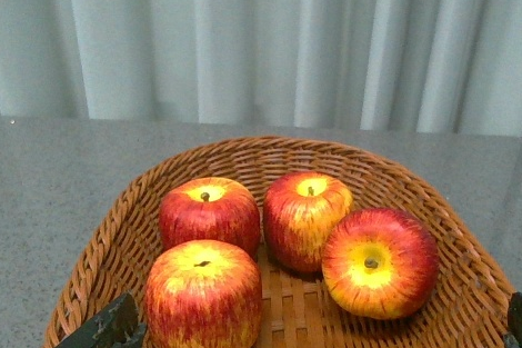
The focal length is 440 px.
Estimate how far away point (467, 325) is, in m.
0.251
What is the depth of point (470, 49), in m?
0.633
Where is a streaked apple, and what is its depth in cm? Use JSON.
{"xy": [380, 255], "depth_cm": 26.0}
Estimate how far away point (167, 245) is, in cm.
30.4
